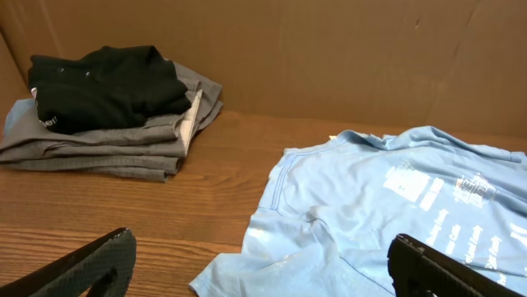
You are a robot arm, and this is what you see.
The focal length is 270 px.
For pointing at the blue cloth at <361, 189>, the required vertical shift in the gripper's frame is down.
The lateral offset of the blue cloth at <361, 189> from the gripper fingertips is 14.6 cm right.
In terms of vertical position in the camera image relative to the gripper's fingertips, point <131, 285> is further down.
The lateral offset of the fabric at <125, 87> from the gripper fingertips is 21.5 cm left.
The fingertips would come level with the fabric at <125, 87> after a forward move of 33.9 cm.
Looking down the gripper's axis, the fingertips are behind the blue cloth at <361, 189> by 26.6 cm.
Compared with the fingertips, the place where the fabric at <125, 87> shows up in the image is higher.
